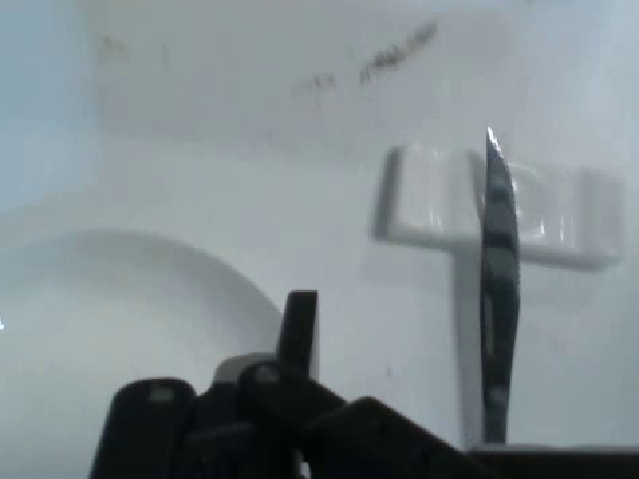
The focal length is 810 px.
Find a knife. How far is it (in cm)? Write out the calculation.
Position in the image: (497, 265)
Opposite edges: (480, 286), (519, 286)
Span in pixels = 519 - 480 = 39 px
Physical span ~ 1.6 cm
Depth = focal length * physical span / span in pixels = 810 * 1.6 / 39 = 33.2 cm
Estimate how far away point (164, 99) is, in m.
0.353
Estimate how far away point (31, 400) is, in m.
0.319
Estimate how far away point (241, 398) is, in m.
0.126
